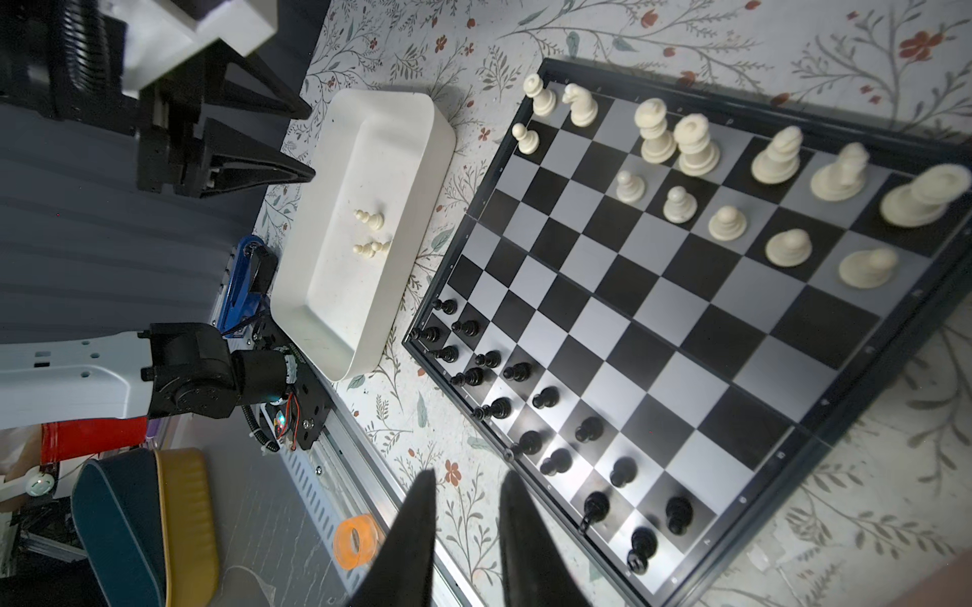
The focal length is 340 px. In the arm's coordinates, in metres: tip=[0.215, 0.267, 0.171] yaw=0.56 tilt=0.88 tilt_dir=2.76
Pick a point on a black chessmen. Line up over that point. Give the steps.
Black chessmen: pixel (643, 538)
Spot straight below the gripper: (597, 426)
Offset right in the picture: about 0.019 m
Offset up in the picture: about -0.053 m
Picture right, in the arm's axes = (cos(yaw), sin(yaw)) = (cos(0.56), sin(0.56)) = (0.847, 0.531)
Picture up, in the arm's axes = (-sin(yaw), cos(yaw)) = (-0.531, 0.847)
Move = offset right * picture right + offset up * picture up = 0.019 * (0.847, 0.531) + (-0.053) * (-0.531, 0.847) = (0.044, -0.035) m
New position = tip + move = (0.215, 0.267) + (0.044, -0.035) = (0.259, 0.232) m
Length of the move = sqrt(0.044^2 + (-0.035)^2) = 0.056 m
Lined up already (within 0.02 m)? 0.056 >= 0.02, so no
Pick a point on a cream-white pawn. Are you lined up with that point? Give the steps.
Cream-white pawn: pixel (865, 270)
Spot straight below the gripper: (597, 426)
Offset right in the picture: about 0.118 m
Offset up in the picture: about 0.069 m
Picture right, in the arm's axes = (cos(yaw), sin(yaw)) = (cos(0.56), sin(0.56)) = (0.847, 0.531)
Picture up, in the arm's axes = (-sin(yaw), cos(yaw)) = (-0.531, 0.847)
Move = offset right * picture right + offset up * picture up = 0.118 * (0.847, 0.531) + 0.069 * (-0.531, 0.847) = (0.063, 0.121) m
New position = tip + move = (0.215, 0.267) + (0.063, 0.121) = (0.278, 0.388) m
Length of the move = sqrt(0.063^2 + 0.121^2) = 0.136 m
Lined up (within 0.02 m)? 0.136 >= 0.02, so no
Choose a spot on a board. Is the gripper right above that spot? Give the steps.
Board: pixel (724, 357)
Spot straight below the gripper: (597, 426)
Offset right in the picture: about 0.066 m
Offset up in the picture: about 0.037 m
Picture right, in the arm's axes = (cos(yaw), sin(yaw)) = (cos(0.56), sin(0.56)) = (0.847, 0.531)
Picture up, in the arm's axes = (-sin(yaw), cos(yaw)) = (-0.531, 0.847)
Move = offset right * picture right + offset up * picture up = 0.066 * (0.847, 0.531) + 0.037 * (-0.531, 0.847) = (0.036, 0.066) m
New position = tip + move = (0.215, 0.267) + (0.036, 0.066) = (0.251, 0.333) m
Length of the move = sqrt(0.036^2 + 0.066^2) = 0.075 m
Lined up (within 0.02 m)? 0.075 >= 0.02, so no
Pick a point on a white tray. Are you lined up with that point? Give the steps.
White tray: pixel (386, 144)
Spot straight below the gripper: (597, 426)
Offset right in the picture: about -0.218 m
Offset up in the picture: about 0.270 m
Picture right, in the arm's axes = (cos(yaw), sin(yaw)) = (cos(0.56), sin(0.56)) = (0.847, 0.531)
Picture up, in the arm's axes = (-sin(yaw), cos(yaw)) = (-0.531, 0.847)
Move = offset right * picture right + offset up * picture up = -0.218 * (0.847, 0.531) + 0.270 * (-0.531, 0.847) = (-0.328, 0.113) m
New position = tip + move = (0.215, 0.267) + (-0.328, 0.113) = (-0.113, 0.380) m
Length of the move = sqrt((-0.328)^2 + 0.113^2) = 0.347 m
Lined up (within 0.02 m)? 0.347 >= 0.02, so no
